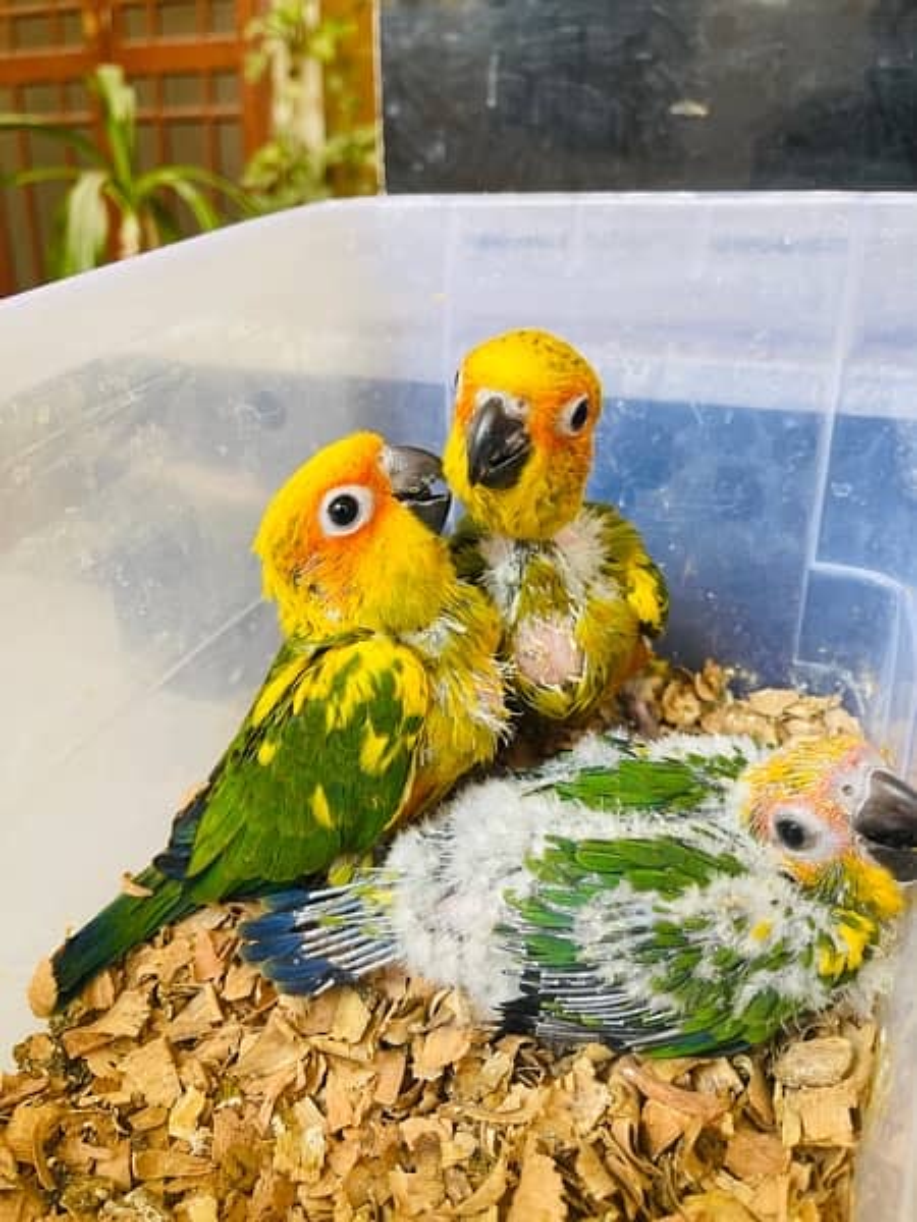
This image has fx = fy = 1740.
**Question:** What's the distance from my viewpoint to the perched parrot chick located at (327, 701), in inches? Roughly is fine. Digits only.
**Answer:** 17

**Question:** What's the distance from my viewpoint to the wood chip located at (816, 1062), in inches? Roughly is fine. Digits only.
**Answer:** 16

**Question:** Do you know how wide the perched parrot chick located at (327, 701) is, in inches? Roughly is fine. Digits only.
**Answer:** 2

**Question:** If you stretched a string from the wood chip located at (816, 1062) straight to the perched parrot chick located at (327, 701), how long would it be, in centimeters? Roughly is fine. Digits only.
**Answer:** 14

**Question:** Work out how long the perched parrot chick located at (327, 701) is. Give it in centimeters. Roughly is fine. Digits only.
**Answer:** 17

